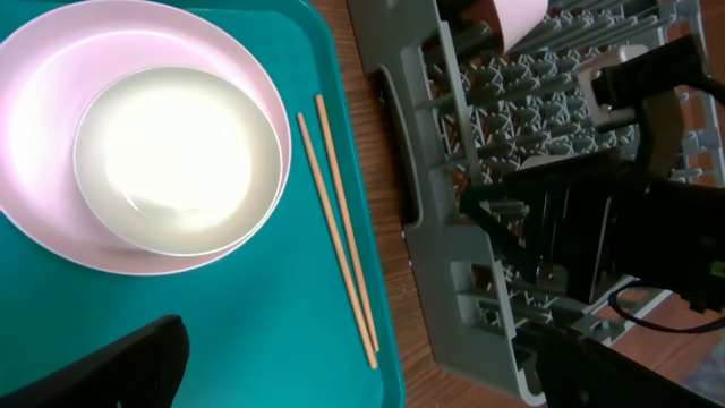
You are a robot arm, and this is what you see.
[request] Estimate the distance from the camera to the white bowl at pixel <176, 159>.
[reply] The camera sees the white bowl at pixel <176, 159> at a depth of 265 mm.
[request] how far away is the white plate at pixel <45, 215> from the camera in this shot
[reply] The distance between the lens and the white plate at pixel <45, 215> is 223 mm.
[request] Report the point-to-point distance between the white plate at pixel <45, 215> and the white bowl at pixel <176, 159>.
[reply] A straight line from the white plate at pixel <45, 215> to the white bowl at pixel <176, 159> would be 83 mm long.
